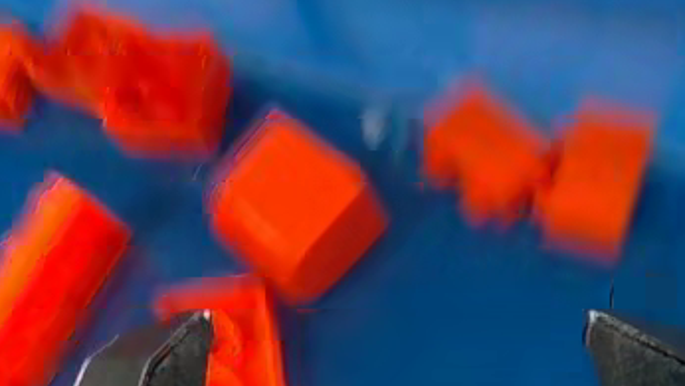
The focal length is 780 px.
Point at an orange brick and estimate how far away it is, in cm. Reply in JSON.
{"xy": [293, 206], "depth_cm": 19.7}
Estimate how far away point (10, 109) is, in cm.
25.8
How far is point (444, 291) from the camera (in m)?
0.20
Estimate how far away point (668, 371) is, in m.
0.08
